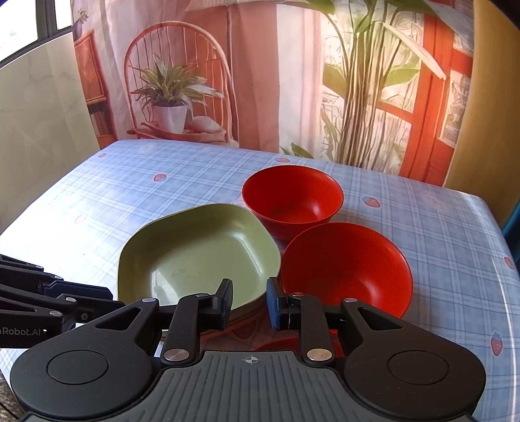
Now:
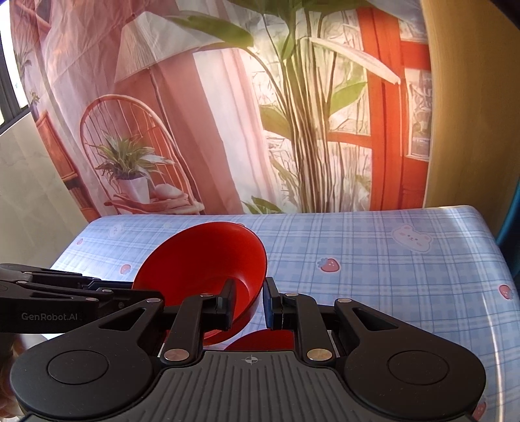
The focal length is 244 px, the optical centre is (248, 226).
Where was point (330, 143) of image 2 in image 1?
[378, 111]
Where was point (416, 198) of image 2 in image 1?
[438, 177]
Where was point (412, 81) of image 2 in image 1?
[454, 80]
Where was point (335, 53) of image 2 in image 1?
[401, 40]
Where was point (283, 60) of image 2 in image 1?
[357, 33]
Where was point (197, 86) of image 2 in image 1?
[272, 32]
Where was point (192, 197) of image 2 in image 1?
[230, 134]
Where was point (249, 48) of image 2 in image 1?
[329, 15]
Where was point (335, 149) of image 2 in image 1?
[381, 116]
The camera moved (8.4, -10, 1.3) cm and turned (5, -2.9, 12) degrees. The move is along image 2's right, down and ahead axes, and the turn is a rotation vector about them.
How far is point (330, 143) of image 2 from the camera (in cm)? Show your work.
Same point in image 1: (378, 111)
Lens distortion: too large to triangulate
Estimated depth ≈ 38.4 cm
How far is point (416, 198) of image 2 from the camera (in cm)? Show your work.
Same point in image 1: (438, 177)
Lens distortion: too large to triangulate
Estimated depth ≈ 35.9 cm
